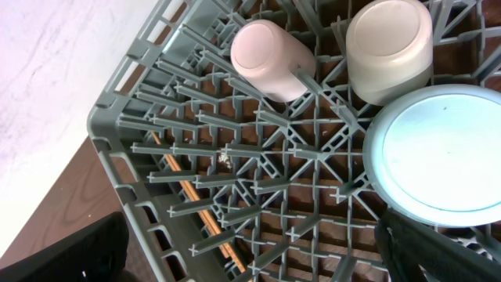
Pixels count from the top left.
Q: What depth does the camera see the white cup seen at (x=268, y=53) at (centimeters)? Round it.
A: 24 centimeters
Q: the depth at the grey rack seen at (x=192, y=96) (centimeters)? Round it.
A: 36 centimeters
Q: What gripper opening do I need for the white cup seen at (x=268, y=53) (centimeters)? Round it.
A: 8 centimeters
